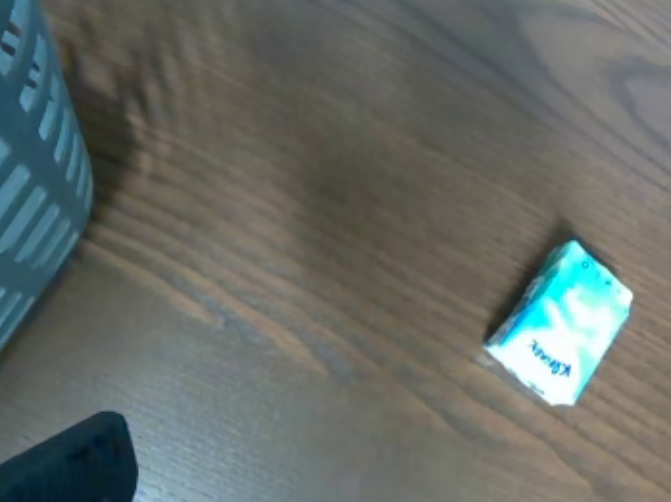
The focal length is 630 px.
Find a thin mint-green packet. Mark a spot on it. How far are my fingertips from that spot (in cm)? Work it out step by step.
Where the fingertips would meet: pixel (423, 450), depth ~ 9.5 cm
Thin mint-green packet: pixel (554, 335), depth ~ 32.9 cm
Forward = object depth - fingertip depth = 32.9 - 9.5 = 23.4 cm
Right of the fingertips ~ 6.7 cm
Down from the fingertips ~ 2.2 cm
Distance = sqrt(forward**2 + right**2 + down**2) = sqrt(23.4**2 + 6.7**2 + 2.2**2) = 24.4 cm
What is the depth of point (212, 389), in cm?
30.9
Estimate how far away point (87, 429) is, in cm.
8.7
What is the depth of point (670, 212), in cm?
40.3
